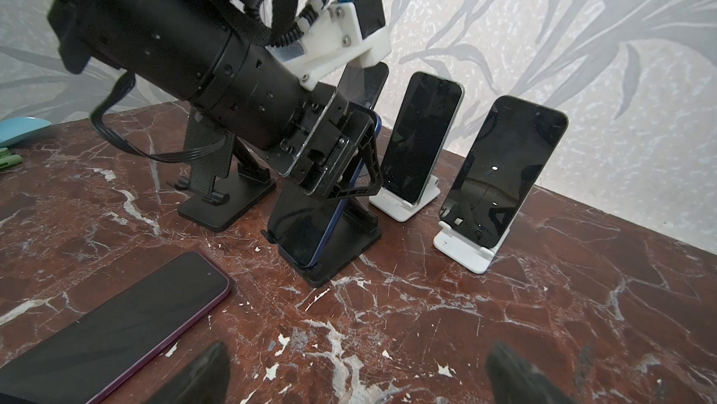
In a straight line, is the black phone stand @ x=346, y=249 more than 0.3 m from where the gripper's fingertips are? no
After a forward step of 0.07 m, would the gripper's fingertips sit beyond the blue-edged phone? no
in the photo, which way should the gripper shift sideways to get out of the way of the blue-edged phone? right
